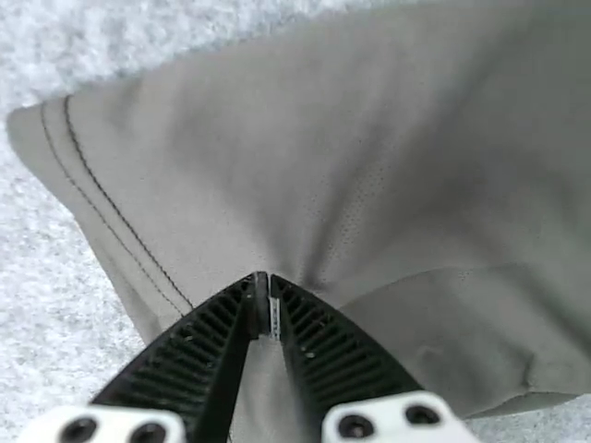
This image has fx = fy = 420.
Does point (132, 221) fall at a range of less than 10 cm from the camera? No
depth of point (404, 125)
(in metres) 0.140 m
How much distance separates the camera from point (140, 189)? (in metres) 0.150 m
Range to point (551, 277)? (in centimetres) 16.7 cm
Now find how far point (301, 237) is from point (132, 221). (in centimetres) 6.3 cm
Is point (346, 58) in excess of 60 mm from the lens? Yes
